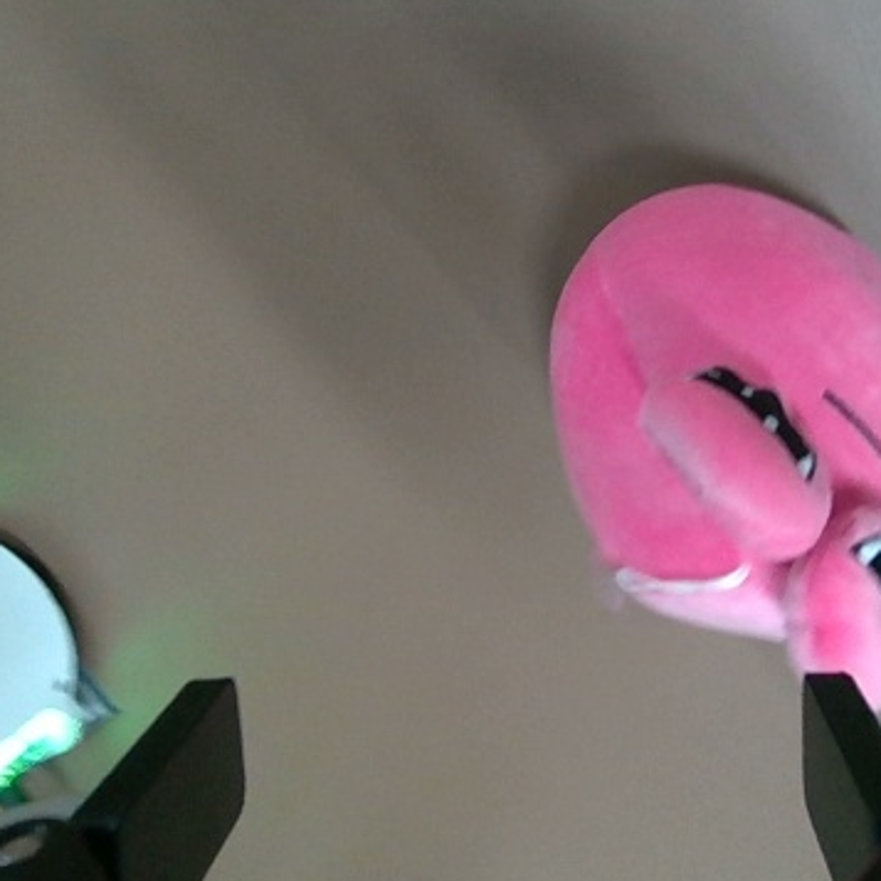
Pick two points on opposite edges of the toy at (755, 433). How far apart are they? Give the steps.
Real size: about 15.3 cm
Edge pixels: (676, 616), (844, 232)
Size in pixels = sqrt((844 - 676)^2 + (616 - 232)^2) = 419 px
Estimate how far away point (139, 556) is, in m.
0.569
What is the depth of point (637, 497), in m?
0.331
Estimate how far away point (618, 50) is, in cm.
41.8
